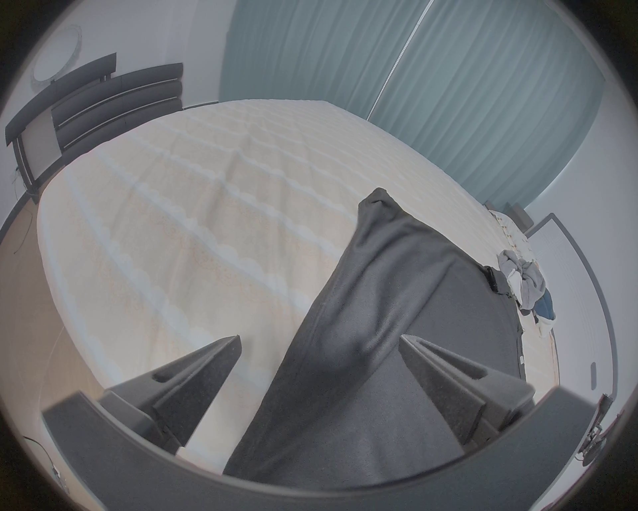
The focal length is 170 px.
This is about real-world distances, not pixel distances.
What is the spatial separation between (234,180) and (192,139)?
0.172 metres

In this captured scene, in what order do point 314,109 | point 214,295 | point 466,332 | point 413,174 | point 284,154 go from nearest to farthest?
1. point 214,295
2. point 466,332
3. point 284,154
4. point 413,174
5. point 314,109

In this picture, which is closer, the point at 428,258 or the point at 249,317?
the point at 249,317

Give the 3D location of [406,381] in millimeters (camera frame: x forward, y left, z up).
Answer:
(136, -88, -126)

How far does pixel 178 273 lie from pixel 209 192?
113 mm

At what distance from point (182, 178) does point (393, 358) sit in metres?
0.335

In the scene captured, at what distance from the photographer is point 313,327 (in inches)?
5.63

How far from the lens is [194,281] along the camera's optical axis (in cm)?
13.1

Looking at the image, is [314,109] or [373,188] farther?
[314,109]

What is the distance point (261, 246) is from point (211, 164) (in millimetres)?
171

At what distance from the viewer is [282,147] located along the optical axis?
0.312 m

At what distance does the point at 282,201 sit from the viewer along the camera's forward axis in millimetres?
223

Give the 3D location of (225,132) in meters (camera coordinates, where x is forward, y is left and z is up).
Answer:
(0.286, 0.195, 0.256)

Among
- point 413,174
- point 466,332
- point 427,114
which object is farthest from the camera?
point 427,114

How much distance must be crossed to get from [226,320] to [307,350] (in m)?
0.070

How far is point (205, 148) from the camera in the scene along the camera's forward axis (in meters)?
0.237

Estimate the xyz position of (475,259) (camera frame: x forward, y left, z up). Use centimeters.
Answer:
(35.2, -41.0, -1.2)

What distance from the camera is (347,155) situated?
1.303 ft

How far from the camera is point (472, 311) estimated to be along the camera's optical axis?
0.744ft

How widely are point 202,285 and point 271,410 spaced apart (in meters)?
0.115

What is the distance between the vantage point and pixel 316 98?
1.224 meters

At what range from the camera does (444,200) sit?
511 mm
